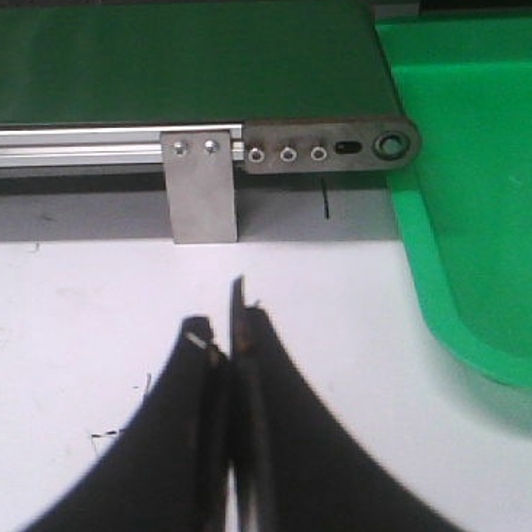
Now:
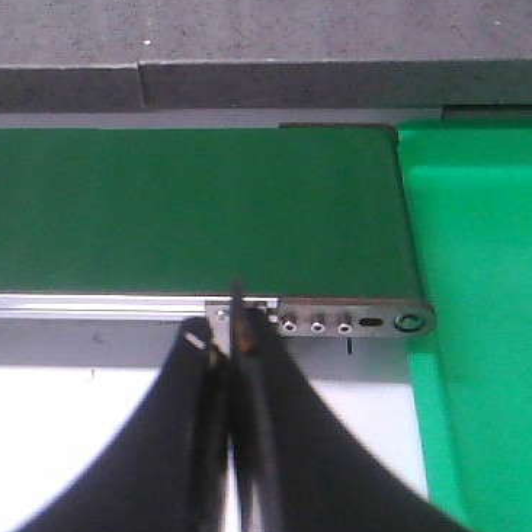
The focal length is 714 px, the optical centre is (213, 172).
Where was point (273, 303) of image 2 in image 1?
[238, 130]
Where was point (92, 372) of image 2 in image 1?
[37, 245]
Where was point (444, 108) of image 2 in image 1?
[421, 2]
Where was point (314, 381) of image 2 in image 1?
[288, 243]
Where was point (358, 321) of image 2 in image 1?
[333, 147]
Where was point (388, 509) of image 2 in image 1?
on the gripper
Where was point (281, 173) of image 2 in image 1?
[247, 33]
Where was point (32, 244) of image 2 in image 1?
out of view
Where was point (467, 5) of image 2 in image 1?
out of view
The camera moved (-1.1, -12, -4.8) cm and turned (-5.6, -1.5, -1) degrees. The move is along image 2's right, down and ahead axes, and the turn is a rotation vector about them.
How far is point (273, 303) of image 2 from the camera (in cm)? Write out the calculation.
In image 1: (238, 130)
Lens distortion: small
Corrected for the turn = (238, 130) rotated by (5.6, 1.5, 1) degrees = (258, 60)
Disparity in y = 60 − 303 = -243 px
Pixels from centre = 60 − 172 = -112 px
Depth = (focal length × move down − pixels from centre × move ahead) ÷ disparity = (714 × (-12) − (-112) × (-4.8)) ÷ (-243) = (-8568 − 537.6) ÷ (-243) = -9105.6 ÷ (-243) = 37.5 cm
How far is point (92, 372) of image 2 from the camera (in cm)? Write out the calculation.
In image 1: (37, 245)
Lens distortion: small
Corrected for the turn = (37, 245) rotated by (5.6, 1.5, 1) degrees = (57, 172)
Disparity in y = 172 − 372 = -200 px
Pixels from centre = 172 − 172 = 0 px
Depth = (focal length × move down − pixels from centre × move ahead) ÷ disparity = (714 × (-12) − 0 × (-4.8)) ÷ (-200) = (-8568 − 0) ÷ (-200) = -8568 ÷ (-200) = 42.8 cm
